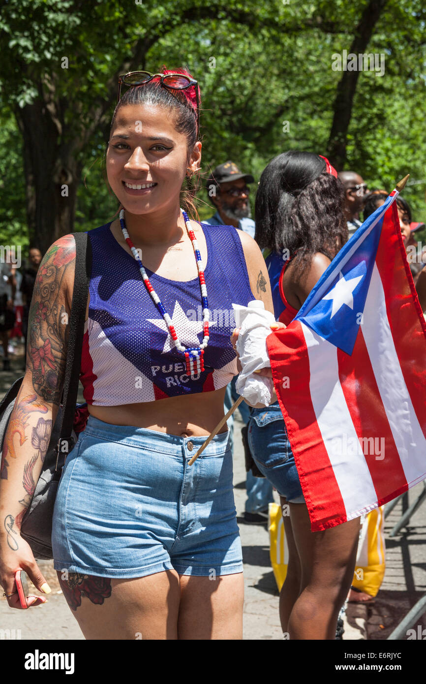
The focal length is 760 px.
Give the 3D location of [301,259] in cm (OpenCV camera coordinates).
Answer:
(32, -30, 278)

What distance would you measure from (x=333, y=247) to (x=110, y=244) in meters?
1.05

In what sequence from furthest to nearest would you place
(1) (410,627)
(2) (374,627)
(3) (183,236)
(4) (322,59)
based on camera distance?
(4) (322,59)
(2) (374,627)
(1) (410,627)
(3) (183,236)

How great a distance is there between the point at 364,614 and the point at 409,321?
2.16 m

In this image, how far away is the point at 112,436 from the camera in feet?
6.48

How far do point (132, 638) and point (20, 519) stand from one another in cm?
42

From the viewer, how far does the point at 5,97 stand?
9.84 m

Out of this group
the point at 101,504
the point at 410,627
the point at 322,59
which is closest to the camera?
the point at 101,504

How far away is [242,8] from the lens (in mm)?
15188

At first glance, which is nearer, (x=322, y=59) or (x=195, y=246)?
(x=195, y=246)

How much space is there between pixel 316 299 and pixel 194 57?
19130 mm

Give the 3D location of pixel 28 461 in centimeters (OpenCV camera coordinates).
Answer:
(-49, 31, 199)

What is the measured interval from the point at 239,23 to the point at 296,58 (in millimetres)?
3106

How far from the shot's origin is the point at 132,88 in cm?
218

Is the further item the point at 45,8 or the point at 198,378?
the point at 45,8

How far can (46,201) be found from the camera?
518 inches

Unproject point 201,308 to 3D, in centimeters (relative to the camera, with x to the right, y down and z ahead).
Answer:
(-3, -9, 213)

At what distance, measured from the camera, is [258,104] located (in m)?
24.1

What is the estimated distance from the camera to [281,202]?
9.69ft

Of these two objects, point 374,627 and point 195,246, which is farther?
point 374,627

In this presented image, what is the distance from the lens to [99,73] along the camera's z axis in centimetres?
1060

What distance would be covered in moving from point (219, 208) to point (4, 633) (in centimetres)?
413

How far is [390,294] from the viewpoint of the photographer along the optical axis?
8.50 feet
